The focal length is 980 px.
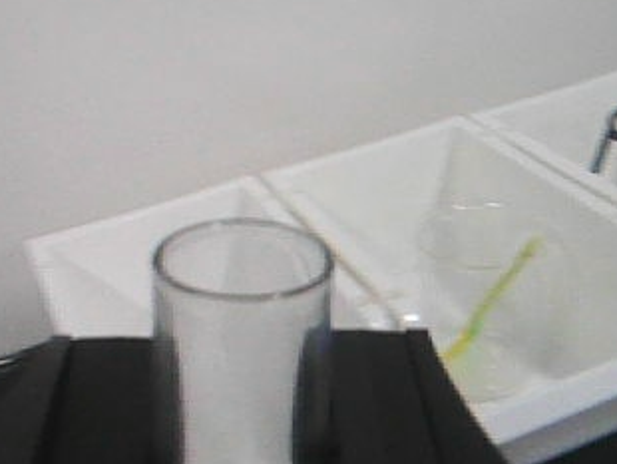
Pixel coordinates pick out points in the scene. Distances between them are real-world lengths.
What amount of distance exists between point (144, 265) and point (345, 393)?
1.782ft

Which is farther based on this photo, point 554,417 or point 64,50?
point 64,50

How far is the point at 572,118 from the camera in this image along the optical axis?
0.734m

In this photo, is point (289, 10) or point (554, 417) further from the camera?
point (289, 10)

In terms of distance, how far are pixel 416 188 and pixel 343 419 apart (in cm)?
61.1

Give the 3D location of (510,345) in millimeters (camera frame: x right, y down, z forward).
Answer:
(127, 71, 639)

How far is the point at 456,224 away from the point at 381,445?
0.605 meters

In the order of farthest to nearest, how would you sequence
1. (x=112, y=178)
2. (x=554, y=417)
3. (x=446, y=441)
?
(x=112, y=178) → (x=554, y=417) → (x=446, y=441)

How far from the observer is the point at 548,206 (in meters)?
0.610

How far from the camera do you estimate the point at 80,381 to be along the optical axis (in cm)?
10.8

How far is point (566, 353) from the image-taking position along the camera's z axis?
60.6 cm

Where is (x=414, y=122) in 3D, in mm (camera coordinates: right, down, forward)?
(84, -85, 766)

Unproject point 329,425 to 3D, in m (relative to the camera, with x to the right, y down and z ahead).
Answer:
(0.002, 0.020, 0.103)

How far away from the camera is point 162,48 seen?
2.132 ft

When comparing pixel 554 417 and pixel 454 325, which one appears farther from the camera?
pixel 454 325

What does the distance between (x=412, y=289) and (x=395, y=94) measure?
158 mm

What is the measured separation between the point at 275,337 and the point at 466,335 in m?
0.530

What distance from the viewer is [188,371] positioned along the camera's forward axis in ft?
0.328

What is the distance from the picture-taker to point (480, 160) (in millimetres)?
673

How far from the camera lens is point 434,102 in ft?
2.511

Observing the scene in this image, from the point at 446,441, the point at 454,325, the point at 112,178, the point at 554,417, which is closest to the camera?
the point at 446,441

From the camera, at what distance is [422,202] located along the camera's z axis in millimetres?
711

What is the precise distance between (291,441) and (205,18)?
0.583 m
